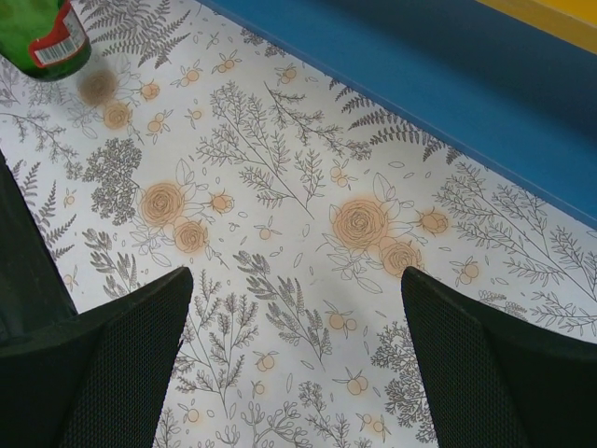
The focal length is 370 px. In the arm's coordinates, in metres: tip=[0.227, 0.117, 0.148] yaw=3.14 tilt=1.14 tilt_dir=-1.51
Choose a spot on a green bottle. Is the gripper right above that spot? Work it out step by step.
Green bottle: pixel (44, 39)
Where the gripper would land: (321, 300)
Gap right in the image ≈ -0.194 m
Gap up in the image ≈ 0.183 m
Image right, in the arm's axes = (cos(yaw), sin(yaw)) = (cos(3.14), sin(3.14)) = (-1.000, 0.002)
Image up, in the arm's axes = (-sin(yaw), cos(yaw)) = (-0.002, -1.000)
Move = gap right × image right + gap up × image up = -0.194 × (-1.000, 0.002) + 0.183 × (-0.002, -1.000) = (0.194, -0.183) m
New position = tip + move = (0.227, 0.117) + (0.194, -0.183) = (0.421, -0.066) m
Length of the move = √(0.194² + (-0.183)²) = 0.267 m
Lined up (within 0.02 m)? 0.267 ≥ 0.02, so no
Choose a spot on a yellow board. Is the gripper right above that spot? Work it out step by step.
Yellow board: pixel (569, 19)
Where the gripper would land: (321, 300)
Gap right in the image ≈ 0.119 m
Gap up in the image ≈ 0.106 m
Image right, in the arm's axes = (cos(yaw), sin(yaw)) = (cos(3.14), sin(3.14)) = (-1.000, 0.002)
Image up, in the arm's axes = (-sin(yaw), cos(yaw)) = (-0.002, -1.000)
Move = gap right × image right + gap up × image up = 0.119 × (-1.000, 0.002) + 0.106 × (-0.002, -1.000) = (-0.119, -0.106) m
New position = tip + move = (0.227, 0.117) + (-0.119, -0.106) = (0.108, 0.011) m
Length of the move = √((-0.119)² + (-0.106)²) = 0.159 m
Lined up (within 0.02 m)? 0.159 ≥ 0.02, so no
